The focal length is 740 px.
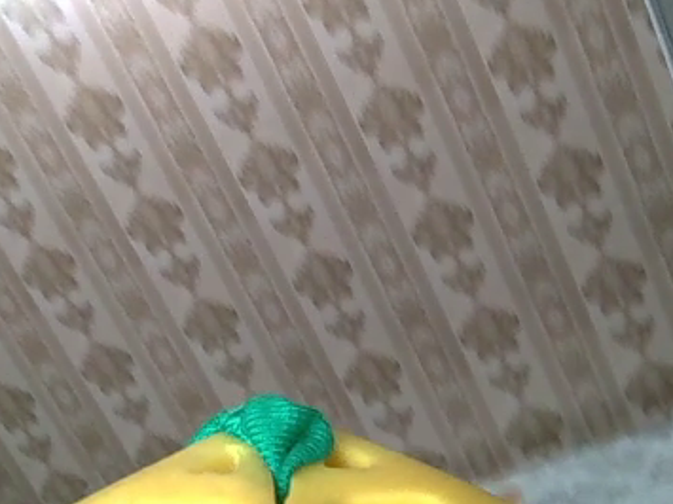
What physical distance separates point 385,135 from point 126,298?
13.67 inches

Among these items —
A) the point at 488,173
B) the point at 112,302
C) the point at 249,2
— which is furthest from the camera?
the point at 112,302

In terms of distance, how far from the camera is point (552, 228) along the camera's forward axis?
804 millimetres

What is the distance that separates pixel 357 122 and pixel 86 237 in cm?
32.8

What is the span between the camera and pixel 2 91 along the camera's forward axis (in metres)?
0.75

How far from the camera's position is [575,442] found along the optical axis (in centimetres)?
90.0

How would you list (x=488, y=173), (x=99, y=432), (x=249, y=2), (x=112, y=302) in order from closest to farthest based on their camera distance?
(x=249, y=2) → (x=488, y=173) → (x=112, y=302) → (x=99, y=432)

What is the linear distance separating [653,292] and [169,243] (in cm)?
52.6

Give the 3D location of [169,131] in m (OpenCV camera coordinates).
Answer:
(-0.177, -0.127, 0.766)

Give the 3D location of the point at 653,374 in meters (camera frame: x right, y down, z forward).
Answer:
(0.348, 0.133, 0.867)

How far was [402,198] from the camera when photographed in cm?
79.3

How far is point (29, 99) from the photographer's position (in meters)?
0.75

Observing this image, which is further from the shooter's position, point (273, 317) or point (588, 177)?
point (273, 317)

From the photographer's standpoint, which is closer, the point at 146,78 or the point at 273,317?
the point at 146,78

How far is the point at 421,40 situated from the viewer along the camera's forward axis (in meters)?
0.73

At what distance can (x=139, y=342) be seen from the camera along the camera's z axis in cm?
86.0

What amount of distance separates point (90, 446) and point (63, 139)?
1.275ft

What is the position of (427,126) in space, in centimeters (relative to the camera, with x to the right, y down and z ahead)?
(9.3, -13.0, 76.3)

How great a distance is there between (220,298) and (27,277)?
0.741 ft

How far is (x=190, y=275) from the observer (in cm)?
82.9

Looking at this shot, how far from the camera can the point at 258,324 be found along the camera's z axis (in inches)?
33.47

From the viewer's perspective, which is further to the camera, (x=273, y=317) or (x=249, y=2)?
(x=273, y=317)
